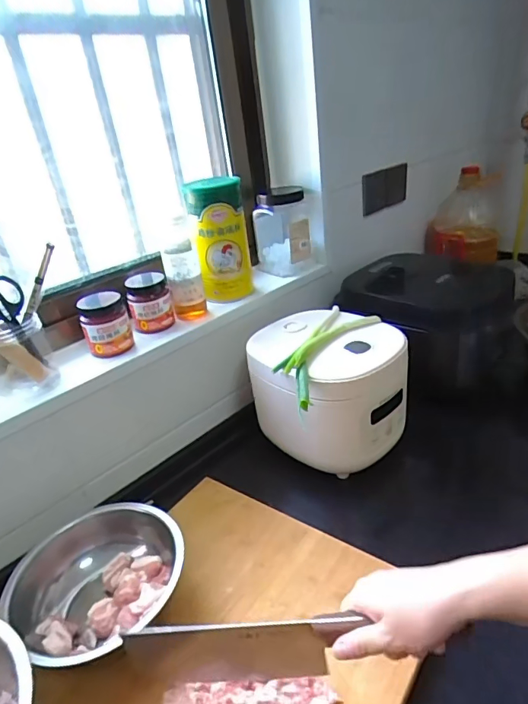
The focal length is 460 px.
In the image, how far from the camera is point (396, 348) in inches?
26.34

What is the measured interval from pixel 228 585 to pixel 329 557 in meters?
0.131

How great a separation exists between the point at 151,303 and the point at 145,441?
0.222 metres

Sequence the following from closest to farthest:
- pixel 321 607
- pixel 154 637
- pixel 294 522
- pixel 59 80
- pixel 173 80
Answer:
pixel 154 637
pixel 321 607
pixel 294 522
pixel 59 80
pixel 173 80

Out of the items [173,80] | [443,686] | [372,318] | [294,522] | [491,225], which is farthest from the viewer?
[491,225]

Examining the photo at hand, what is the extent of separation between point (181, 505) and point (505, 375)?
62.7 cm

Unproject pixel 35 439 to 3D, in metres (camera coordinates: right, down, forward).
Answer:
(-0.307, 0.118, 0.617)

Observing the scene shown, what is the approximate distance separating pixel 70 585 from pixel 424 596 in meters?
0.421

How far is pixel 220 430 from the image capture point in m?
0.842

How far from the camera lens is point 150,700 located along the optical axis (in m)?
0.466

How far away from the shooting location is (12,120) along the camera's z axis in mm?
770

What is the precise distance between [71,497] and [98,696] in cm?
26.8

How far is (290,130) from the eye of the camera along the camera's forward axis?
1039mm

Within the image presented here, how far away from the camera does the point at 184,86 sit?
3.298ft

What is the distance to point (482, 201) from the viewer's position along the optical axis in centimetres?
120.8

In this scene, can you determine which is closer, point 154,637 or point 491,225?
point 154,637

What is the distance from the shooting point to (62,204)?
773 millimetres

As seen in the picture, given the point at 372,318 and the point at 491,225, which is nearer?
the point at 372,318

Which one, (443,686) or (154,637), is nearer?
(154,637)

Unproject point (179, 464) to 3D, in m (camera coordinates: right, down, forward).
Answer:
(-0.147, 0.197, 0.800)

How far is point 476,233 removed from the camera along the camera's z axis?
4.044 ft

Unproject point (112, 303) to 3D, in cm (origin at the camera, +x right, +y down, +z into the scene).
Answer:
(-22.1, -7.1, 67.1)

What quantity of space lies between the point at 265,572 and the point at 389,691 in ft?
0.621
